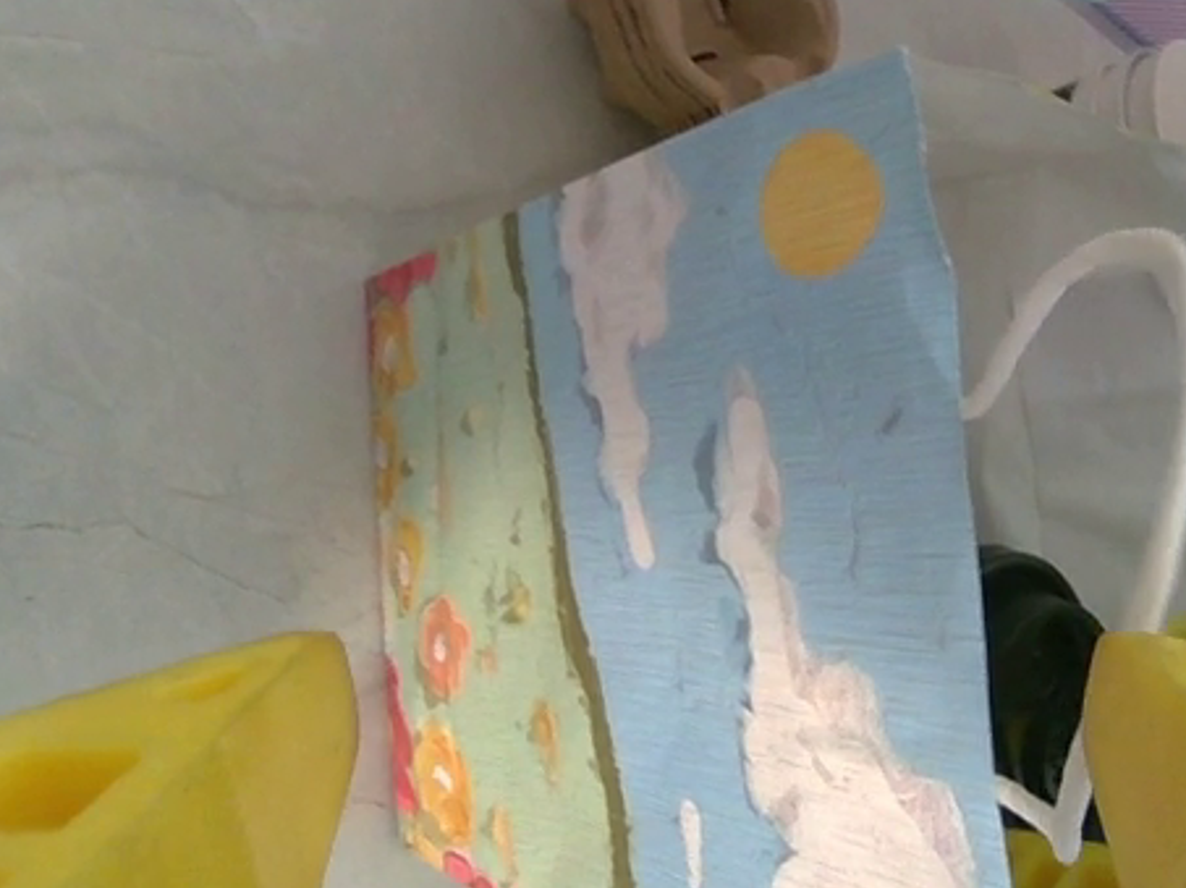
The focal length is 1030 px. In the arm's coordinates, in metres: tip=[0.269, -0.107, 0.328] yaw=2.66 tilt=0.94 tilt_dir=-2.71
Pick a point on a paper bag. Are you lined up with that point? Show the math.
Paper bag: at (684, 624)
Spot straight below the gripper: (92, 591)
Gap right in the image ≈ 0.090 m
Gap up in the image ≈ -0.005 m
Image right, in the arm's axes = (cos(yaw), sin(yaw)) = (cos(2.66), sin(2.66)) = (-0.886, 0.463)
Image up, in the arm's axes = (-sin(yaw), cos(yaw)) = (-0.463, -0.886)
Move = gap right × image right + gap up × image up = 0.090 × (-0.886, 0.463) + (-0.005) × (-0.463, -0.886) = (-0.077, 0.046) m
New position = tip + move = (0.269, -0.107) + (-0.077, 0.046) = (0.192, -0.061) m
Distance to move = √((-0.077)² + 0.046²) = 0.090 m
Lined up (within 0.02 m)? 0.090 ≥ 0.02, so no
